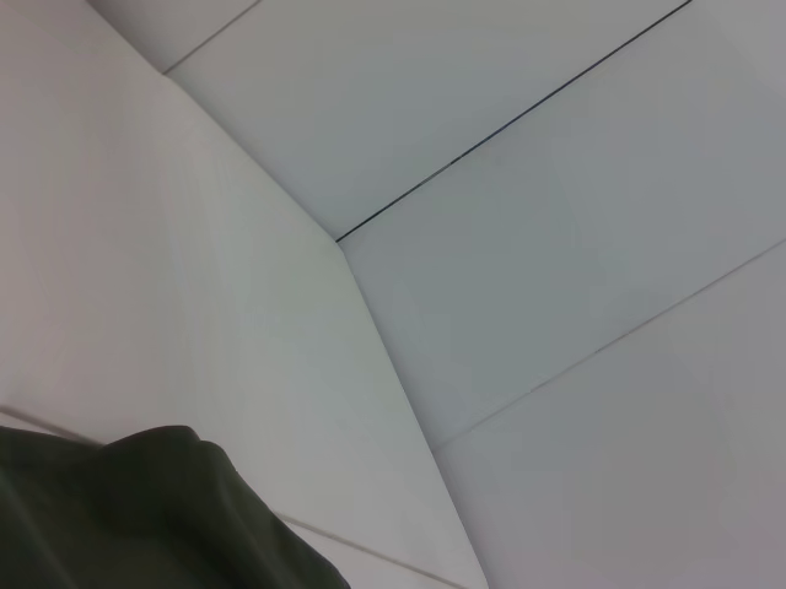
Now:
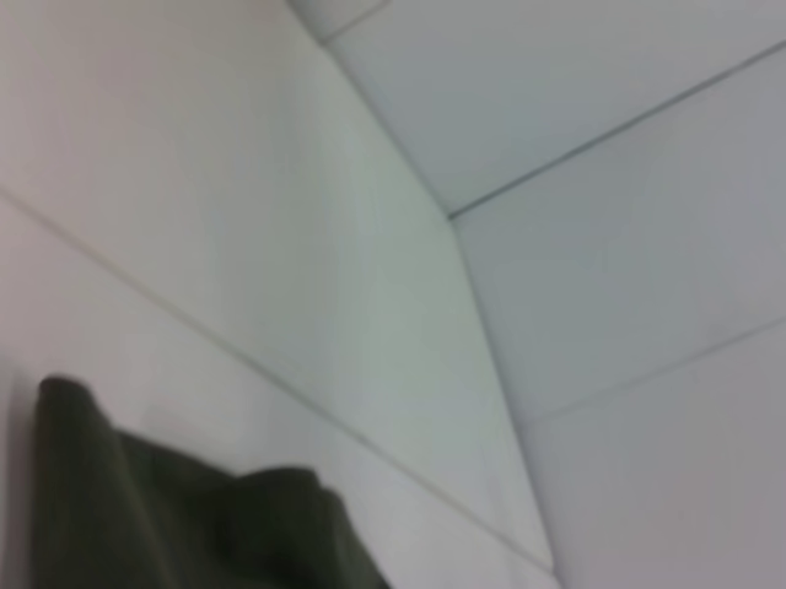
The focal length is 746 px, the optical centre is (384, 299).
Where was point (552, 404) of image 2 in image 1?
[466, 419]
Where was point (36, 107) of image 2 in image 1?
out of view
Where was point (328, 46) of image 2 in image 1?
[173, 73]
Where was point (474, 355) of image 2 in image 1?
[378, 380]
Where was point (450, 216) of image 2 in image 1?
[338, 239]
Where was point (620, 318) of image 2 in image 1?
[522, 319]
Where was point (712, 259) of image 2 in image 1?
[603, 246]
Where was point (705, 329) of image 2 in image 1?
[606, 318]
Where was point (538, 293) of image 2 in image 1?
[438, 306]
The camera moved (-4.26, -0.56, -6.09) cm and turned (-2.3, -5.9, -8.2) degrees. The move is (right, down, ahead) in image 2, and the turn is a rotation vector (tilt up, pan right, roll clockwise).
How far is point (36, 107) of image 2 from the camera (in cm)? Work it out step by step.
Match in image 1: out of view, so can't triangulate
Depth by eye ≈ 36.9 cm
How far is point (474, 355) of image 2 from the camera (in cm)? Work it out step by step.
Match in image 1: (378, 380)
Lens distortion: small
Without the rotation = (378, 380) rotated by (2.3, 5.9, 8.2) degrees = (445, 354)
Shift in x = 445 − 474 = -29 px
Pixels from centre = 445 − 384 = 61 px
Depth = (focal length × move right − pixels from centre × move ahead) / shift = (746 × (-4.26) − 61 × (-6.09)) / (-29) = (-3177.96 − (-371.49)) / (-29) = -2806.47 / (-29) = 96.8 cm
